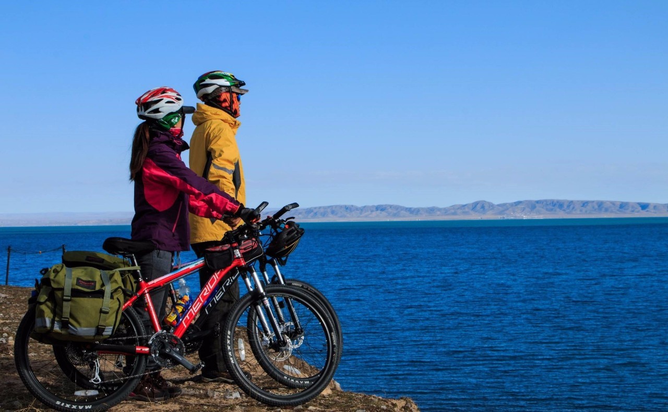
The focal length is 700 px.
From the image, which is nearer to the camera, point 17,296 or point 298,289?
point 298,289

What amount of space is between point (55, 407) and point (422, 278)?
48908mm

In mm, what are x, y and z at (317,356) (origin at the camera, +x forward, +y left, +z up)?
(5699, 133, -1218)

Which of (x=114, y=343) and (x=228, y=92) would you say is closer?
(x=114, y=343)

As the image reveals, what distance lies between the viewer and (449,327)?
2900 cm

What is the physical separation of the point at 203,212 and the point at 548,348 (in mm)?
22099

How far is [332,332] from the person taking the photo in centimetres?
529

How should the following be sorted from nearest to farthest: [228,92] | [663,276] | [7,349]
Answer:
[228,92], [7,349], [663,276]

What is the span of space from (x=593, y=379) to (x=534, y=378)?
1.81 meters

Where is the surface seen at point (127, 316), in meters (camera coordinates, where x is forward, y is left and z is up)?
(5.16, 1.51, -0.81)

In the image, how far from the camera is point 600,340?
26781 mm

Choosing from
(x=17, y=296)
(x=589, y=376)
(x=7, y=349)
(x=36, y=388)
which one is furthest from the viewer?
(x=589, y=376)

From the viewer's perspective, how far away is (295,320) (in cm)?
541

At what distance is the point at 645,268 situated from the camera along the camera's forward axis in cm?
6388

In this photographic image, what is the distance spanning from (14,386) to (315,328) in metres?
2.81

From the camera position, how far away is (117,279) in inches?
198

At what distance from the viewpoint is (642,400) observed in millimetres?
18375

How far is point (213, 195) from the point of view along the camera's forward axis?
5.14m

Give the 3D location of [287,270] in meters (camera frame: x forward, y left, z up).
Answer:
(55.00, 3.65, -5.07)

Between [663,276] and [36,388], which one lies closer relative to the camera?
[36,388]

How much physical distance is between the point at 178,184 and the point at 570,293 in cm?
4170

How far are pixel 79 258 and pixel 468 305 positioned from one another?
32959 millimetres

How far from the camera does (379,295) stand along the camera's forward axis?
40.2 metres
